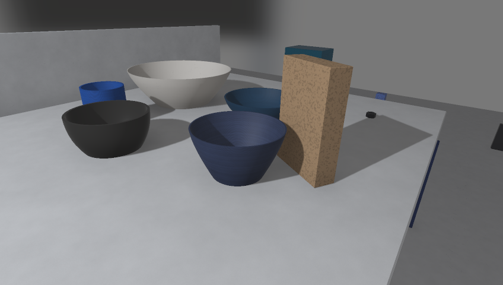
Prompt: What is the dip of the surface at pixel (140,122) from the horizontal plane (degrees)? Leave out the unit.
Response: 87

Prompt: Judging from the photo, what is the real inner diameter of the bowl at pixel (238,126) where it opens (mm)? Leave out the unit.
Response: 132

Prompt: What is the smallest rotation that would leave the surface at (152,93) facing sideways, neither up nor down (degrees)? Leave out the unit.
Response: 36

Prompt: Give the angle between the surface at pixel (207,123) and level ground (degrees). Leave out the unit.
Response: 74

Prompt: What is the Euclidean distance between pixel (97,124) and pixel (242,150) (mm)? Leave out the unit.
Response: 231

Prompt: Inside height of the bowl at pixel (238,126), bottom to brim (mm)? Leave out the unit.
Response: 67

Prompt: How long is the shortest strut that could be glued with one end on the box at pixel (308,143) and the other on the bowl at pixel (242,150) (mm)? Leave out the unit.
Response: 14

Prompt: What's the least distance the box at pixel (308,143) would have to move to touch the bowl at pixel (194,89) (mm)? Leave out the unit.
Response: 249

